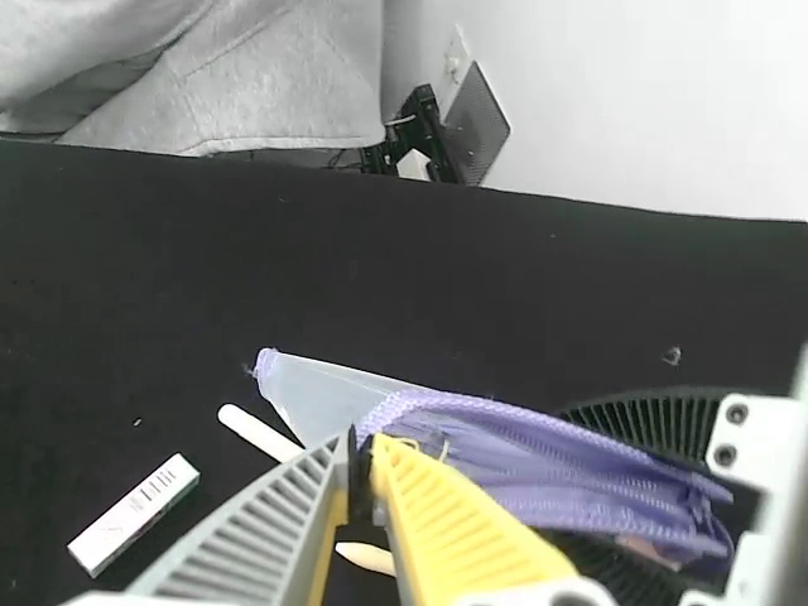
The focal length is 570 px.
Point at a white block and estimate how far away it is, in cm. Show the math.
Position in the image: (131, 515)
Endpoints: (121, 498), (148, 528)
Span in pixels = sqrt((148 - 121)**2 + (528 - 498)**2) = 40 px
Real span ~ 1.9 cm
Depth = focal length * real span / span in pixels = 570 * 1.9 / 40 = 27.1 cm
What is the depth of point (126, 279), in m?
0.34
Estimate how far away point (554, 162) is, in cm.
99.9
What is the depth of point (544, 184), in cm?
102.7
